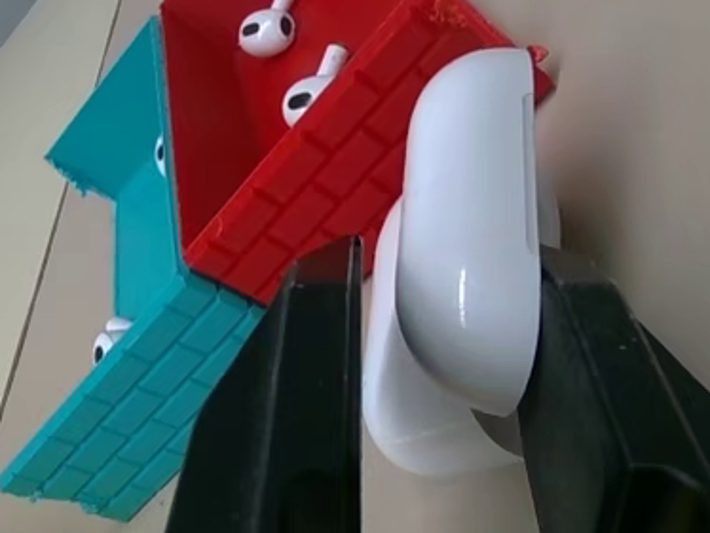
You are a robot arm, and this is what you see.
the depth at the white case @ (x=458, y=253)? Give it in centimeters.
7.7 cm
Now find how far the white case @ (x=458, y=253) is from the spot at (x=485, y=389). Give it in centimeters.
1.4 cm
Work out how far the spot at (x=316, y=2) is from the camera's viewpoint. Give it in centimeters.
23.1 cm
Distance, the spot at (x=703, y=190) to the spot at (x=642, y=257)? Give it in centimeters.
1.2 cm
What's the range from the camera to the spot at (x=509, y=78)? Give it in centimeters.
8.9 cm
